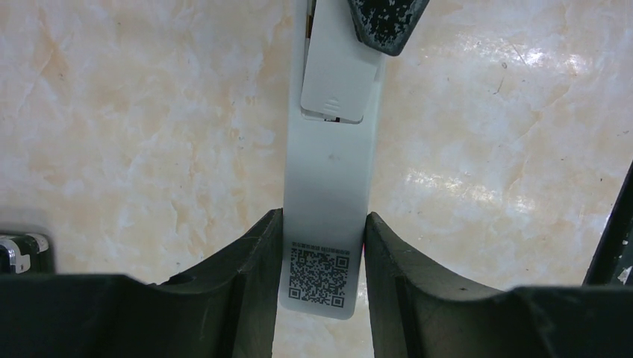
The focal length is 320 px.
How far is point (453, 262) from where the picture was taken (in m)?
0.235

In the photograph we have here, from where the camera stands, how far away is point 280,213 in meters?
0.138

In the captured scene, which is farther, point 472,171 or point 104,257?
point 104,257

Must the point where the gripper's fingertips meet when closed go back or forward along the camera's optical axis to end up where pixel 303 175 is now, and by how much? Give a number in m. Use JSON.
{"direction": "back", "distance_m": 0.019}

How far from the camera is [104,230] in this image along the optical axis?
0.286 m

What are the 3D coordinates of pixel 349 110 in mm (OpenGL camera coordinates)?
(10, 25, -118)

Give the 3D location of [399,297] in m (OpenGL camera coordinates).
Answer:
(0.017, -0.026, -0.071)

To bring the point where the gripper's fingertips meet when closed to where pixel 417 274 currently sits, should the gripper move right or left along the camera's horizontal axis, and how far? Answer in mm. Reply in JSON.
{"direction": "right", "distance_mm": 23}

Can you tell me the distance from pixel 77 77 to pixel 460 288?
33.4 centimetres

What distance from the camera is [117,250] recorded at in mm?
286

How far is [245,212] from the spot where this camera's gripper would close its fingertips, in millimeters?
127

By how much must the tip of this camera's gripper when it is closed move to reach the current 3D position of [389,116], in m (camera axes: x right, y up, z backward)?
(0.048, 0.064, -0.082)

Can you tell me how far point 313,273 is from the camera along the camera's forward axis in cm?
13.8

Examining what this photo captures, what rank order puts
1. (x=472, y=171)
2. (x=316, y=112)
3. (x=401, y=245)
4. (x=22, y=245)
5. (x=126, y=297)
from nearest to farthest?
(x=126, y=297) < (x=401, y=245) < (x=316, y=112) < (x=472, y=171) < (x=22, y=245)

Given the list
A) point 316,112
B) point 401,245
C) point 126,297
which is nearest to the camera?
point 126,297

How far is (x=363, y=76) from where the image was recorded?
11.1 centimetres

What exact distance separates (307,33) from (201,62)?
0.168m

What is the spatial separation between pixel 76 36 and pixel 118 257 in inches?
7.60

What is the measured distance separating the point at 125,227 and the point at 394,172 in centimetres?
23.6

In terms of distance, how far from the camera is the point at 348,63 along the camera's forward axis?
0.360 ft

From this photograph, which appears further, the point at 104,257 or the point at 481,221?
the point at 104,257

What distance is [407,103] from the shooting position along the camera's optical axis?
0.228 metres

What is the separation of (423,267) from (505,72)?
0.616 feet

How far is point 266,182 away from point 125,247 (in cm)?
14.6

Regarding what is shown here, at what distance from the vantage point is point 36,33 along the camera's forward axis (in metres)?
0.276

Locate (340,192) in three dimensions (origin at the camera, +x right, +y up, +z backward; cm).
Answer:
(0.8, -0.5, -13.0)

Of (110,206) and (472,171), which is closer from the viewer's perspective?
(472,171)
